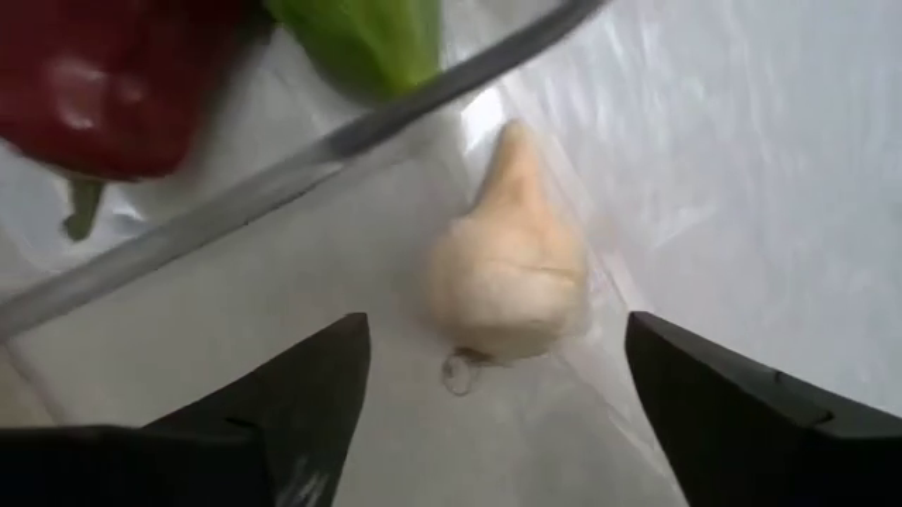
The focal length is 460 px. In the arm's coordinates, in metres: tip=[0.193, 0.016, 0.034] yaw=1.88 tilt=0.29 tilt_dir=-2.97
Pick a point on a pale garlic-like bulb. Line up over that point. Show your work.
Pale garlic-like bulb: at (509, 268)
Spot straight below the gripper: (479, 302)
Gap right in the image ≈ 0.007 m
Gap up in the image ≈ 0.013 m
Image right, in the arm's axes = (cos(yaw), sin(yaw)) = (cos(1.88), sin(1.88)) = (-0.304, 0.953)
Image up, in the arm's axes = (-sin(yaw), cos(yaw)) = (-0.953, -0.304)
Move = gap right * image right + gap up * image up = 0.007 * (-0.304, 0.953) + 0.013 * (-0.953, -0.304) = (-0.015, 0.003) m
Target = tip + move = (0.193, 0.016) + (-0.015, 0.003) = (0.178, 0.019) m
Length of the move = sqrt((-0.015)^2 + 0.003^2) = 0.015 m
Lined up before moving (within 0.02 m)? 0.015 < 0.02, so yes
